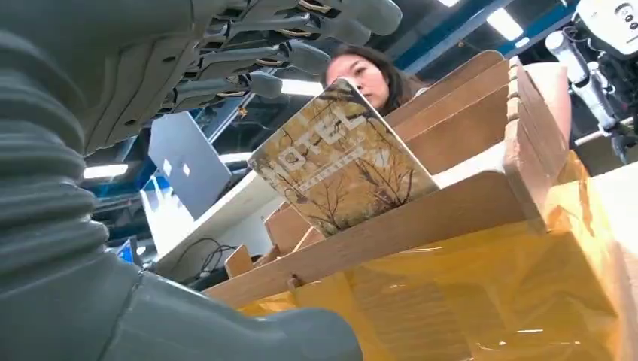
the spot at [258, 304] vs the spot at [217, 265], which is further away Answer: the spot at [217, 265]
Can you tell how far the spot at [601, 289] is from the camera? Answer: 7.5 centimetres
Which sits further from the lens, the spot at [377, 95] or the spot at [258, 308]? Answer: the spot at [377, 95]
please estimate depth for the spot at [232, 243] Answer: 98.1 centimetres
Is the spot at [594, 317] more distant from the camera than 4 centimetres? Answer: yes
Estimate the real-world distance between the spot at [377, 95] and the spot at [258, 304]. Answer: 68.1 centimetres
